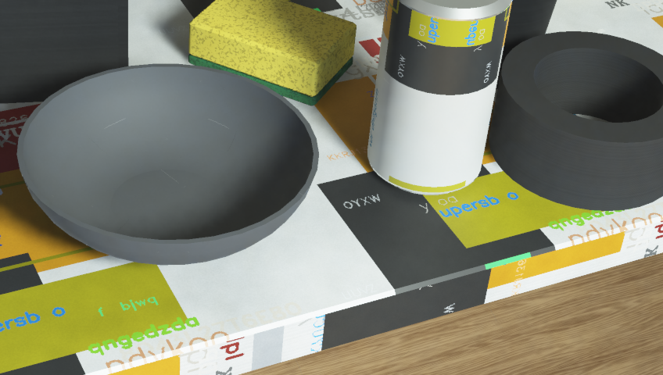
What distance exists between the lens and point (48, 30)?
2.648ft

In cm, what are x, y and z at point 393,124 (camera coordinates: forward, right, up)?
(77.3, 3.4, 3.4)

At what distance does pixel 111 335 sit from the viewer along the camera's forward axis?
689mm

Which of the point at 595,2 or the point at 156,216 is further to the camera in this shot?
the point at 595,2

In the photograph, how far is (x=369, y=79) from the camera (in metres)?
0.884

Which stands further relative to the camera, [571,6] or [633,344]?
[633,344]

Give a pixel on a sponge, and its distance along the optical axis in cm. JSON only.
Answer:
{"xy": [274, 45], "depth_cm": 84.8}

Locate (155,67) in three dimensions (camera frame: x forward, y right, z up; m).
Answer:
(0.798, -0.099, 0.068)

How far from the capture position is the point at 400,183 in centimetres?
79.1

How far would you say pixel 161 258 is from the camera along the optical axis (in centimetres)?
69.2

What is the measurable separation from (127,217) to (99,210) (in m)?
0.016

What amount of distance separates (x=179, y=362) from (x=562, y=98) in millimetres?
310

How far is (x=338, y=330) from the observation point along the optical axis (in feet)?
2.392

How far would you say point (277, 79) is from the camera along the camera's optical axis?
33.65 inches

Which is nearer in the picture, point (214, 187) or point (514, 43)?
point (214, 187)

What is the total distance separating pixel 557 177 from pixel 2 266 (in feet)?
1.003

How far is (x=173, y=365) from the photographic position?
0.688 meters

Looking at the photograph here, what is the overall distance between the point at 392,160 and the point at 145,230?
0.143m
